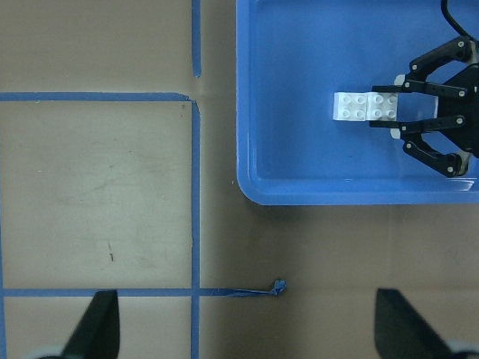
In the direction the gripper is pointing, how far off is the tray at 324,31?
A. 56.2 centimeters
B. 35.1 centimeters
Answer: B
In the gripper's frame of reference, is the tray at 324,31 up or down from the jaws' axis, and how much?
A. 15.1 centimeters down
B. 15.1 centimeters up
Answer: B
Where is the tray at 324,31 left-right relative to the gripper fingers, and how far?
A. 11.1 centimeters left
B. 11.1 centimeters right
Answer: B
